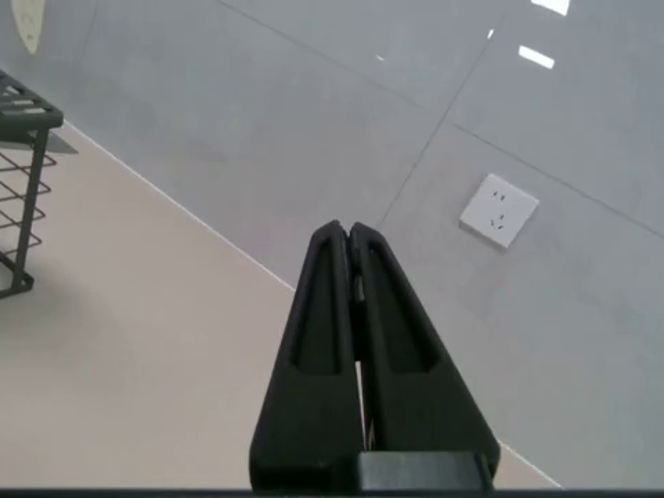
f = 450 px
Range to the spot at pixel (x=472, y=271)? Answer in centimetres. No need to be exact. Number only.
65

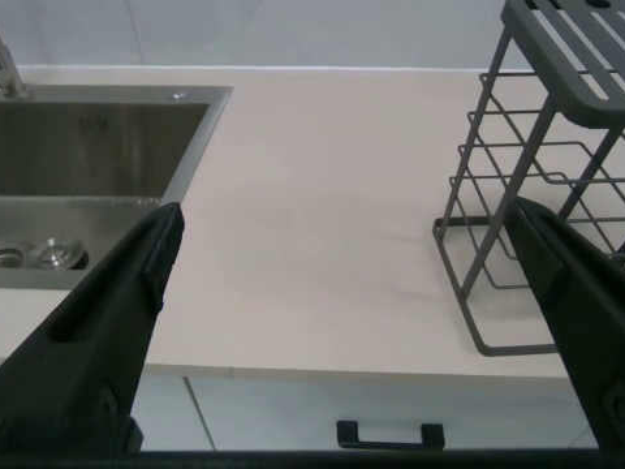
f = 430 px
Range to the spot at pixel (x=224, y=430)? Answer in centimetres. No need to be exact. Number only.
40

